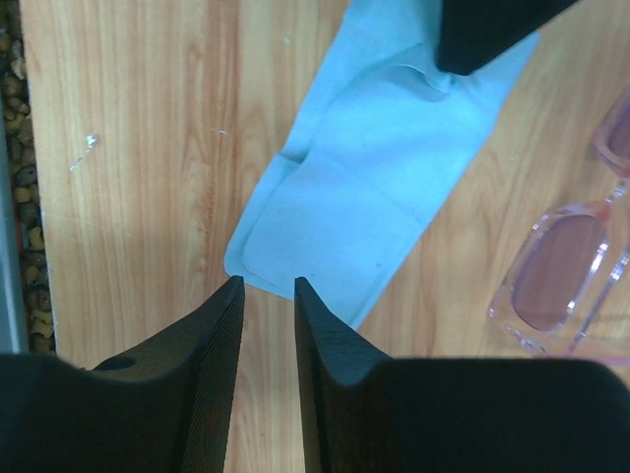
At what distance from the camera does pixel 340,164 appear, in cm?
about 16.6 centimeters
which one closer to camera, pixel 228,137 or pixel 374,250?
pixel 228,137
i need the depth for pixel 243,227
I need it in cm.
about 16.5 centimeters
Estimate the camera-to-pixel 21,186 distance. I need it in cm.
about 15.3 centimeters
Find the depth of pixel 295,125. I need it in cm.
about 15.7 centimeters
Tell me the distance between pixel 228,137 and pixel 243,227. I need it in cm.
about 3.5 centimeters
